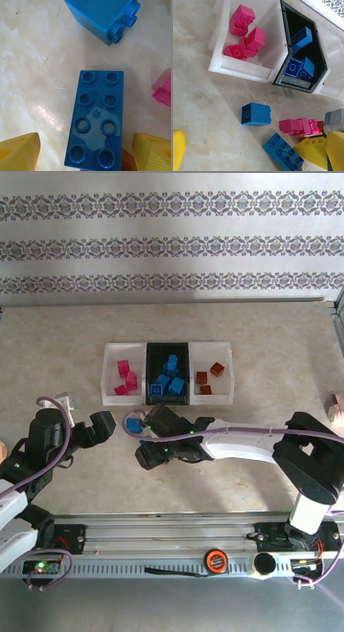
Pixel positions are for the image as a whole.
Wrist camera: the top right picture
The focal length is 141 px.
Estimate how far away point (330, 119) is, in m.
0.172
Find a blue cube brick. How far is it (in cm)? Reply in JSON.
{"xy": [256, 114], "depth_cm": 22.3}
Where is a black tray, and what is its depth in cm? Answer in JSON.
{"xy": [318, 48], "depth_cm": 32.5}
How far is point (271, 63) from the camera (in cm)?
26.4
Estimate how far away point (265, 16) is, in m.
0.317
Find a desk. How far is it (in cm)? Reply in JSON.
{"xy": [186, 89], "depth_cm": 20.8}
